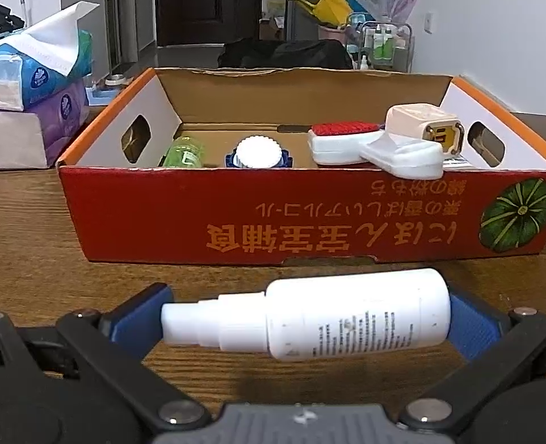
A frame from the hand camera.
| depth order the point at <478, 275> vs the point at <47, 50> - farther | the point at <47, 50> |
| Distance (the point at <47, 50>, the point at <478, 275>) | 42.3 centimeters |
| farther from viewpoint the point at <9, 158> vs the point at <262, 116> | the point at <262, 116> |
| range the point at <22, 23> to the point at <410, 134> | 46.1 centimeters |
| the point at <211, 3> camera range | 406.4 centimeters |
| closer: the point at <22, 23> or the point at <410, 134> | the point at <410, 134> |
| d(the point at <9, 158>, the point at <262, 116>) | 26.7 centimeters |
